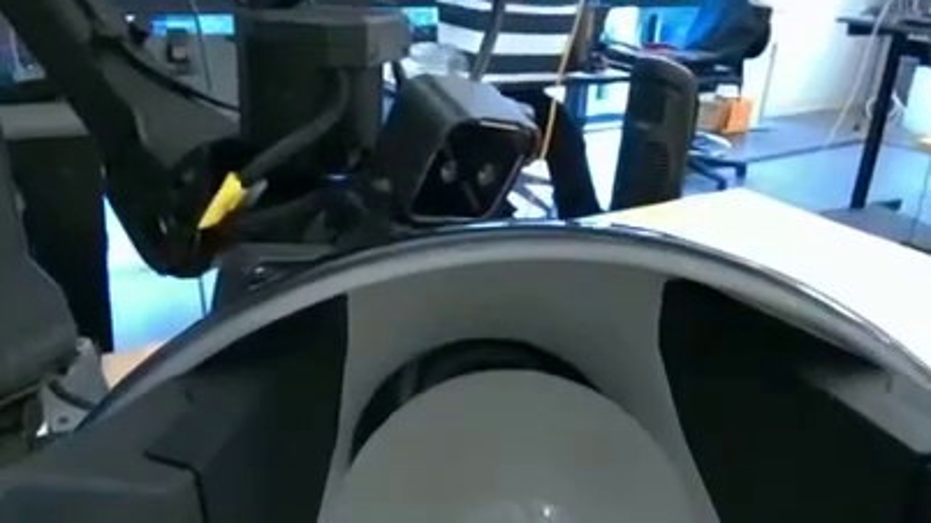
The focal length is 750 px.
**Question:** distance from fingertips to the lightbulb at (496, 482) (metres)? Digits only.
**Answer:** 0.025

